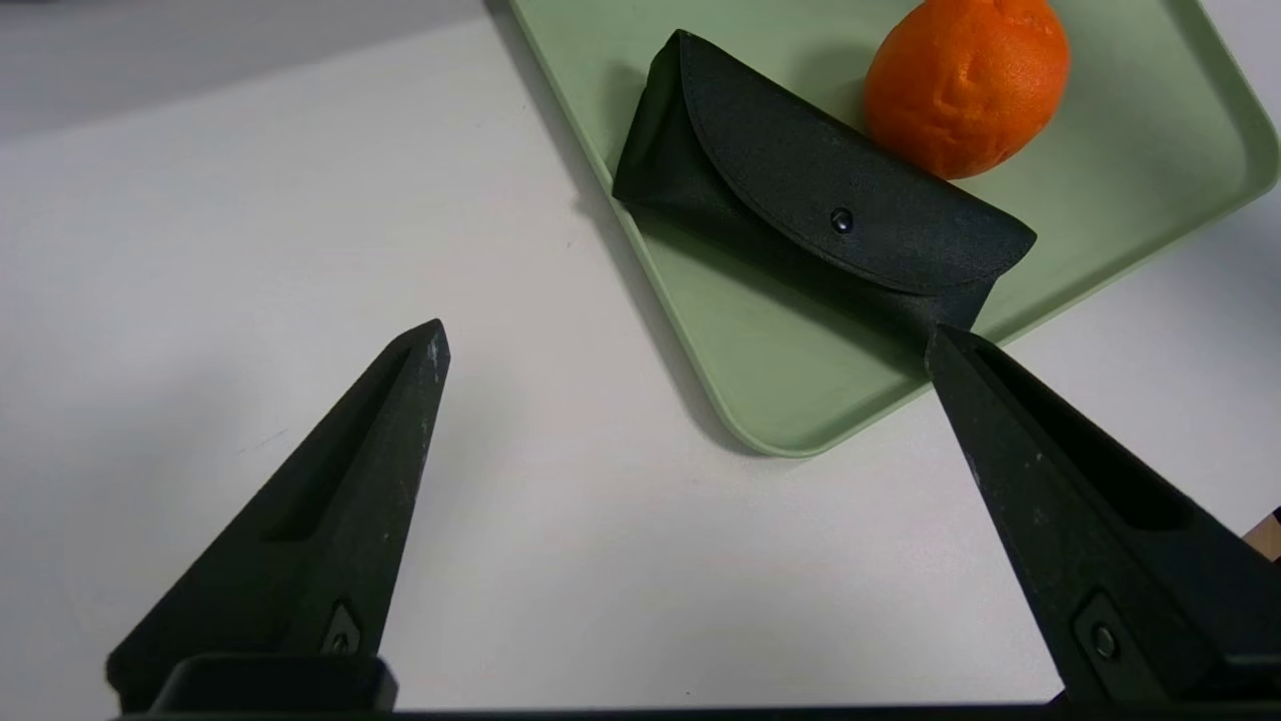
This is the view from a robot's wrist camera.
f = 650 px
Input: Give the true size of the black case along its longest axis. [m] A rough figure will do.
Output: Looks like 0.16 m.
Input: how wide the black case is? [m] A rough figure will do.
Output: Best guess: 0.06 m.
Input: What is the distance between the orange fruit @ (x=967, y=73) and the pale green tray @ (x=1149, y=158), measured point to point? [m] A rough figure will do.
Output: 0.19 m
